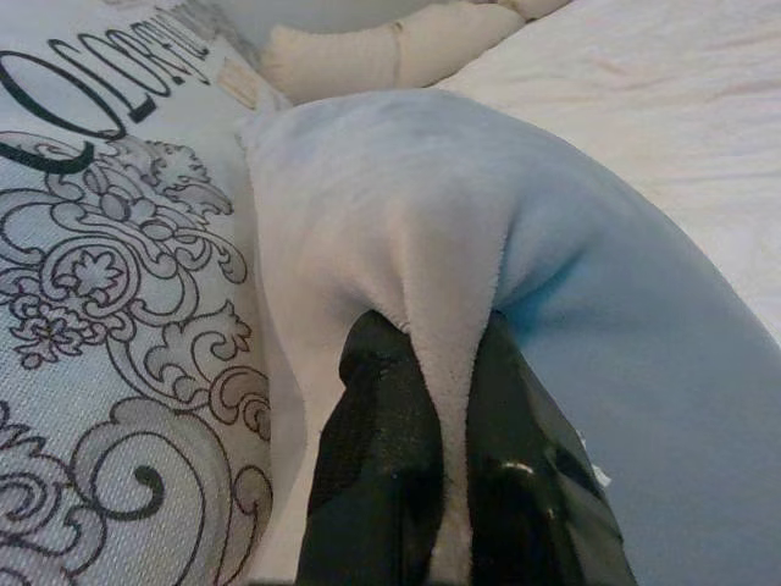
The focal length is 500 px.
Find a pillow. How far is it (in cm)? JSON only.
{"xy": [310, 66], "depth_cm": 88.5}
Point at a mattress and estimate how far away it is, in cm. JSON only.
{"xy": [663, 88], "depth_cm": 60.6}
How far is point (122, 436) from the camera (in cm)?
14.9
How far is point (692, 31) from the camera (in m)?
0.679
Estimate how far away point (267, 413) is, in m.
0.196
